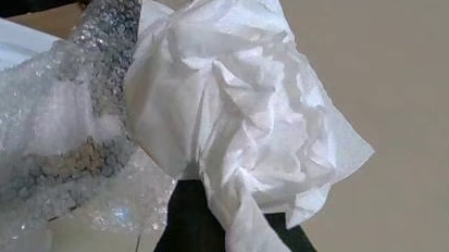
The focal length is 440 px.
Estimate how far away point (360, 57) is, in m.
0.64
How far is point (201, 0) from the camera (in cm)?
9.9
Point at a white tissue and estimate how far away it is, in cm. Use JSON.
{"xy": [233, 111], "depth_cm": 8.5}
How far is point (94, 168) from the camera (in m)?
0.30
